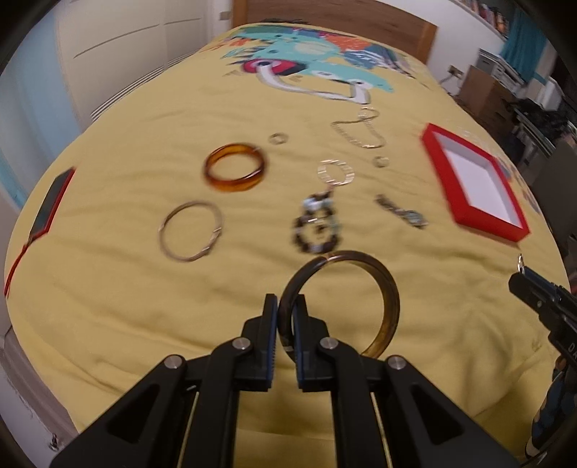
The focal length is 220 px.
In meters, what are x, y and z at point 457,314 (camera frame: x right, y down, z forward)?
(0.184, 0.077, 0.175)

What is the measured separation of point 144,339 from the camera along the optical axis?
5.85 inches

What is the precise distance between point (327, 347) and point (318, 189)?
0.656ft

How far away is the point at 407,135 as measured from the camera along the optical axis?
1.080 ft

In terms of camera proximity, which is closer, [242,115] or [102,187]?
[102,187]

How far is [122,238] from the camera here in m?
0.196

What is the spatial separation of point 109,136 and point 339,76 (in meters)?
0.583

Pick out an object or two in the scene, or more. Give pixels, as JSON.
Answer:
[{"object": "dark brown bangle", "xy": [390, 299]}]

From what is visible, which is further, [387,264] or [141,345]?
[387,264]

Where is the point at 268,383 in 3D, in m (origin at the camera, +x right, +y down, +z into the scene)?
(-0.006, 0.046, 0.062)

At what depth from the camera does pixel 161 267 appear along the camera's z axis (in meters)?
0.185

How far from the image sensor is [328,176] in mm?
255

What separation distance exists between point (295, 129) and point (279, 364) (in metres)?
0.299

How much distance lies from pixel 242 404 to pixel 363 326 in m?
0.120

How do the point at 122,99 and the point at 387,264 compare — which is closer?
the point at 387,264

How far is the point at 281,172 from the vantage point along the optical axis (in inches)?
9.93

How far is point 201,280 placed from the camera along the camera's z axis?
0.604 ft

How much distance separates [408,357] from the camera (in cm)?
15.7
